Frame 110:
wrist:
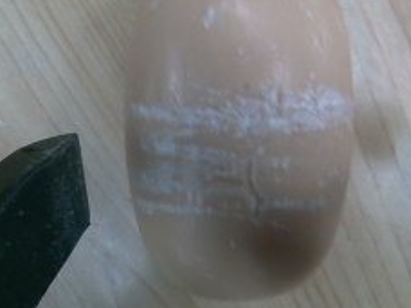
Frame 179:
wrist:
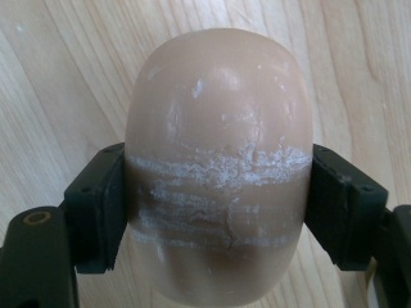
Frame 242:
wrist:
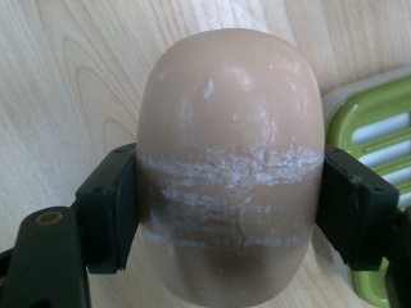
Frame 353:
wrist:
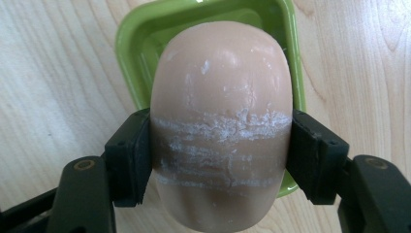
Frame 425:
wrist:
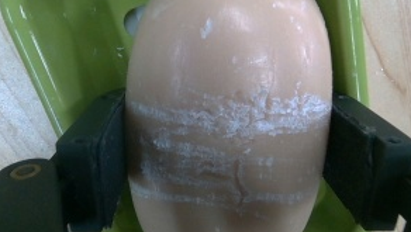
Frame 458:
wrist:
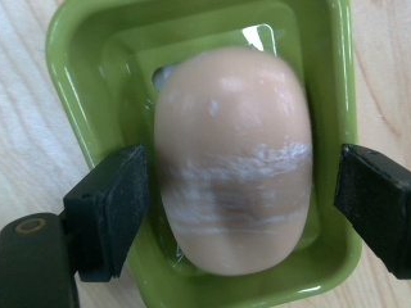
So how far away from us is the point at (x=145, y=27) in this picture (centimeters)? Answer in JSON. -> {"value_cm": 10.5}
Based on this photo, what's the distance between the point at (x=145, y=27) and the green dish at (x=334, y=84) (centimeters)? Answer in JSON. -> {"value_cm": 7.1}
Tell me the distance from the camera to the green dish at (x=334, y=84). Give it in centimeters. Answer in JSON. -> {"value_cm": 9.4}
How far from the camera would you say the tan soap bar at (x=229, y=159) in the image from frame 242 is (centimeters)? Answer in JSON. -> {"value_cm": 7.1}
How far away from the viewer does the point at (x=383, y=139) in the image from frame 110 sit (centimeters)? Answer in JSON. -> {"value_cm": 11.3}
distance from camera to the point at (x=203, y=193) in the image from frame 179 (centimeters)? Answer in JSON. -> {"value_cm": 7.2}
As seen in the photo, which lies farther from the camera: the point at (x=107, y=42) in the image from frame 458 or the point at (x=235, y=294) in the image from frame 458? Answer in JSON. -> {"value": "point at (x=235, y=294) in the image from frame 458"}
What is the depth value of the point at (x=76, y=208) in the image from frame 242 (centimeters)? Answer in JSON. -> {"value_cm": 7.0}
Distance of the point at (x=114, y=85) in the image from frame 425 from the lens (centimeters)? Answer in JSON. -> {"value_cm": 9.7}
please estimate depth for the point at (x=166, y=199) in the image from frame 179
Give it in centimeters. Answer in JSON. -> {"value_cm": 7.5}
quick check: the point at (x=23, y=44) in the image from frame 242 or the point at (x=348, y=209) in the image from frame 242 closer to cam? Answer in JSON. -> {"value": "point at (x=348, y=209) in the image from frame 242"}
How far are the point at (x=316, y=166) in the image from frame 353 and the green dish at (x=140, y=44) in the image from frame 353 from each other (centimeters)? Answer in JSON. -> {"value_cm": 10.2}
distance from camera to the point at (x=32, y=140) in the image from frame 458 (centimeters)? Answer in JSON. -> {"value_cm": 12.8}
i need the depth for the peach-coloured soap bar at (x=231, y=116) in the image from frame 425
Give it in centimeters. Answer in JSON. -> {"value_cm": 7.2}
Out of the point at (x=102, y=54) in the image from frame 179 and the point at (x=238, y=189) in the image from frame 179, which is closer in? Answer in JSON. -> {"value": "point at (x=238, y=189) in the image from frame 179"}
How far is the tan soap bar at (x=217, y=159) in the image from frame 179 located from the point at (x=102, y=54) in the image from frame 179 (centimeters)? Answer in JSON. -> {"value_cm": 7.3}
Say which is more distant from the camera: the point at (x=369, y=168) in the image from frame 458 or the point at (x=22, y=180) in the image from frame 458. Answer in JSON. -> {"value": "point at (x=22, y=180) in the image from frame 458"}
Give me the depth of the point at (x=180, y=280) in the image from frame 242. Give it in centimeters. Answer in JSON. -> {"value_cm": 8.7}
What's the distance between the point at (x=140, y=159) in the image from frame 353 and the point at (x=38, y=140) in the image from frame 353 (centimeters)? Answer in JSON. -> {"value_cm": 11.1}
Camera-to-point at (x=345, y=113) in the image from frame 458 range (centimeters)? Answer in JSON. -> {"value_cm": 9.7}
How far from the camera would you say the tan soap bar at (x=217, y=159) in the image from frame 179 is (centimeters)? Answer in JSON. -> {"value_cm": 7.0}
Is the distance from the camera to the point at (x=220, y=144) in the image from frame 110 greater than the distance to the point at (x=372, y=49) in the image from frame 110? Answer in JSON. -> {"value": false}
